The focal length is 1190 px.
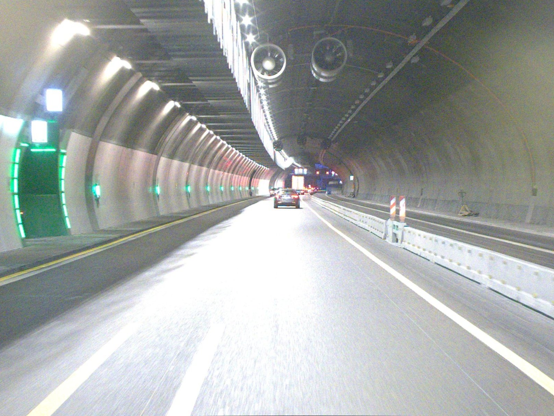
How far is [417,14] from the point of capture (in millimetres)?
44168

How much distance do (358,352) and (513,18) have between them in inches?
1110

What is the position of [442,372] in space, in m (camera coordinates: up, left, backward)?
(-1.33, -1.36, -9.70)

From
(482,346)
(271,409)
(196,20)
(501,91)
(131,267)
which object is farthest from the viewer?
(501,91)

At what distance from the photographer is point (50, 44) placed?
25520 mm

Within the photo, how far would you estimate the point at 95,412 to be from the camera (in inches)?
314

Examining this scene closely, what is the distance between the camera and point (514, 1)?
116 feet

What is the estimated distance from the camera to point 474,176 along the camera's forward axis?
2685 inches

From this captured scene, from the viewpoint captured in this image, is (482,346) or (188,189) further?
(188,189)

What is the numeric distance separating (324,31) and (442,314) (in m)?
37.6

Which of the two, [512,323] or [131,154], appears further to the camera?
[131,154]

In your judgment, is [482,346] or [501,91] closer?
[482,346]

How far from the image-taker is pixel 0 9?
20.8 meters

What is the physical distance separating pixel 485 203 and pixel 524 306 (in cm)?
4938

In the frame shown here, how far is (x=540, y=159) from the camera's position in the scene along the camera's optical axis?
49316 millimetres

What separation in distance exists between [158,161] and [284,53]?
29.5 ft

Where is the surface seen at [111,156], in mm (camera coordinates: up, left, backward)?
(1752, 5718, -41019)

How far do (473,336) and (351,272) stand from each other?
8677mm

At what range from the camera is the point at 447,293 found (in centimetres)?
1679

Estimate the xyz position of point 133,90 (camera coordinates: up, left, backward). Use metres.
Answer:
(3.83, 4.68, -38.90)

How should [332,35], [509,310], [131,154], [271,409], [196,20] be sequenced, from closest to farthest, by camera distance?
[271,409] < [509,310] < [196,20] < [131,154] < [332,35]

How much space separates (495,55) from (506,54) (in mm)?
1546

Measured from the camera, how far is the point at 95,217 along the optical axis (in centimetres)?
3742
